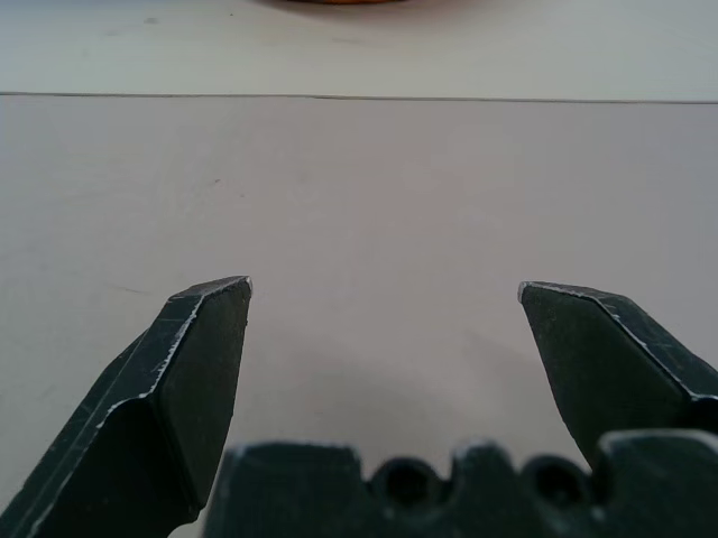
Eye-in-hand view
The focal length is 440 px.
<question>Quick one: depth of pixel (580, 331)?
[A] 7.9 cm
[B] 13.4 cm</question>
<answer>A</answer>
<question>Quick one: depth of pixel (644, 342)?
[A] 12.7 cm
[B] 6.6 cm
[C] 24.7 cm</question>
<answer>B</answer>
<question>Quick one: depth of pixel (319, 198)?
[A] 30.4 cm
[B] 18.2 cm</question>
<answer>B</answer>
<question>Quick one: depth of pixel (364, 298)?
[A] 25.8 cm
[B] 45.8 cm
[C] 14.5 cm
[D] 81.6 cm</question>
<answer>C</answer>
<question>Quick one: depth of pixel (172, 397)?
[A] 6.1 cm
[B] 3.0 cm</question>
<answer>A</answer>
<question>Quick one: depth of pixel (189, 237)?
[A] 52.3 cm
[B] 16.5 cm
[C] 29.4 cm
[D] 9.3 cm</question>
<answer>B</answer>
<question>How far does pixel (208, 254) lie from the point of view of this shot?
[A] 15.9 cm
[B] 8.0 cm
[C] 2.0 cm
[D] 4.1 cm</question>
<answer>A</answer>
